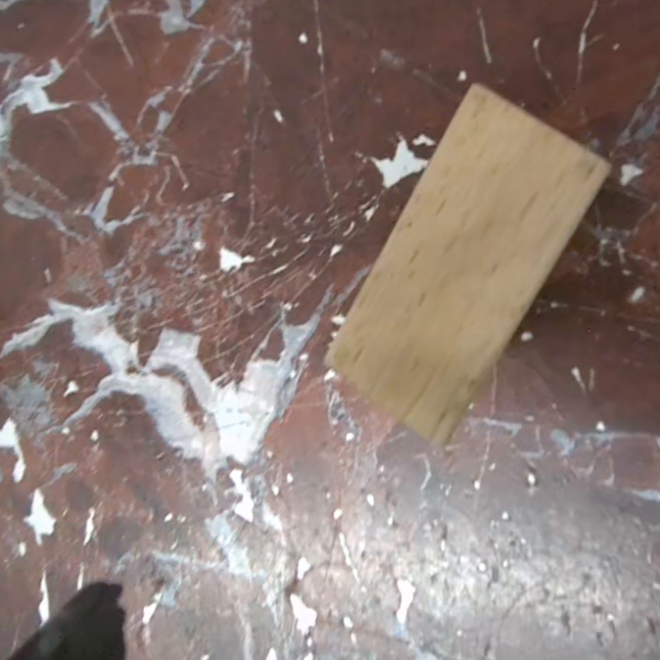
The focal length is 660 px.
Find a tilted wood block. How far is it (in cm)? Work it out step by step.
Pixel: (469, 259)
Edge pixels: (373, 410), (544, 123)
Apparent size = √((544 − 373)² + (410 − 123)²) = 334 px
True size ≈ 6.2 cm
Distance = focal length × true size ÷ apparent size = 660 × 6.2 ÷ 334 = 12.3 cm
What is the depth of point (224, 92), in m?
0.17
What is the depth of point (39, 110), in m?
0.18
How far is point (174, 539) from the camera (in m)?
0.18
